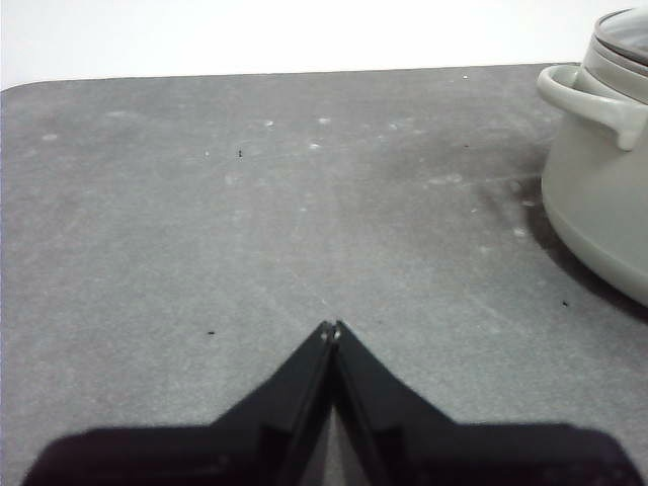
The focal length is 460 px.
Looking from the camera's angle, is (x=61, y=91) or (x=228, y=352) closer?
(x=228, y=352)

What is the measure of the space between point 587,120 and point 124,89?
23.02 inches

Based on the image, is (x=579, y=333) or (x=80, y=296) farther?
(x=80, y=296)

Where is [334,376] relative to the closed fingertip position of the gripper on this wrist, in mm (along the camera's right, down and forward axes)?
(1, 6, -20)

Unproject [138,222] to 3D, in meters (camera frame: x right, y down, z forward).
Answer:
(-0.153, -0.017, 0.366)

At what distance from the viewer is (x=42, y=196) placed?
0.398 m

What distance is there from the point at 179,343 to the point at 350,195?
0.646 ft

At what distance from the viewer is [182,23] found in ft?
2.125

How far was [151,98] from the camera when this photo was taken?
23.72 inches

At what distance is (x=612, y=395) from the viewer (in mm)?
237

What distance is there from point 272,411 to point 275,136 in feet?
1.478

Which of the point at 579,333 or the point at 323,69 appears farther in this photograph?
the point at 323,69

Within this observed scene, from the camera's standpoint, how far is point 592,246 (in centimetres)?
27.9

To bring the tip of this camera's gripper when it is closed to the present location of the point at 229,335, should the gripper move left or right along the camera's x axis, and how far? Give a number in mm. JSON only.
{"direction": "left", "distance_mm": 60}

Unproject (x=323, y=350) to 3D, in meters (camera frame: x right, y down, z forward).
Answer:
(-0.002, 0.026, 0.110)

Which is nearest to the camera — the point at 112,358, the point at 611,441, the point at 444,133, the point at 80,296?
the point at 611,441

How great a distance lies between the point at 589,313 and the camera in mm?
285

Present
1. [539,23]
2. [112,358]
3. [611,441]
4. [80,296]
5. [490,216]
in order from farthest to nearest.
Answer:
[539,23]
[490,216]
[80,296]
[112,358]
[611,441]

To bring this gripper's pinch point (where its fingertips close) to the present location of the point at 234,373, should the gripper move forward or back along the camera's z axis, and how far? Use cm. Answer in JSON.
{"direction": "forward", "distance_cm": 11.5}

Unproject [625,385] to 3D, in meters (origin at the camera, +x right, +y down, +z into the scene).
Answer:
(0.154, 0.074, 0.242)

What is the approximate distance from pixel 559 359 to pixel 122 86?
2.085 ft

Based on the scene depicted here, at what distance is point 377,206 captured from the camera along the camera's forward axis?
1.269 feet

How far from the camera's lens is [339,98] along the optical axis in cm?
60.4

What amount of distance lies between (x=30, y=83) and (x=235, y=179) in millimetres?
448

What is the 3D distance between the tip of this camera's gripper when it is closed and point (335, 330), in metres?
0.012

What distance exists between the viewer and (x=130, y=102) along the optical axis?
0.592 m

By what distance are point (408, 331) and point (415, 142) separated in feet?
0.904
